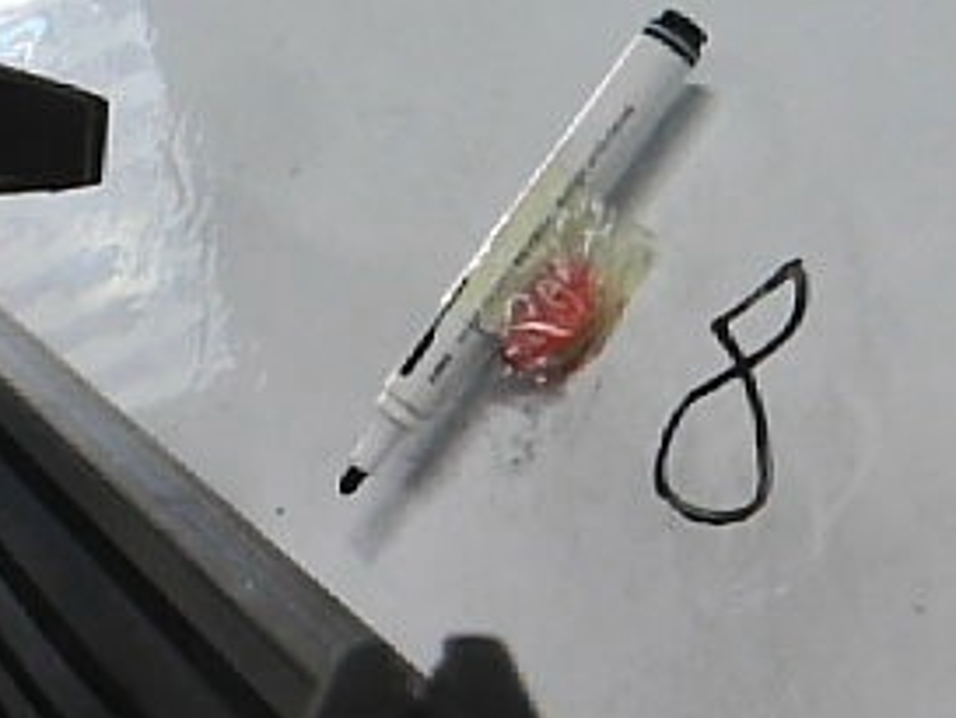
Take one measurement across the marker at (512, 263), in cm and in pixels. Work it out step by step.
Physical size ≈ 14.5 cm
Edge pixels: (346, 491), (689, 21)
Size in the image = √((689 − 346)² + (491 − 21)²) = 582 px
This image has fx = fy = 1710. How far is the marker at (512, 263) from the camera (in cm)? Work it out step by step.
Distance from the camera = focal length × physical size ÷ size in the image = 1710 × 14.5 ÷ 582 = 42.6 cm
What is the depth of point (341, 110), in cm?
52.6
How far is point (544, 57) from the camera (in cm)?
46.6
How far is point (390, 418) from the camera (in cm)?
43.2
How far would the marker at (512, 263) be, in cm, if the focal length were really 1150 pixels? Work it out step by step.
Distance from the camera = focal length × physical size ÷ size in the image = 1150 × 14.5 ÷ 582 = 28.7 cm
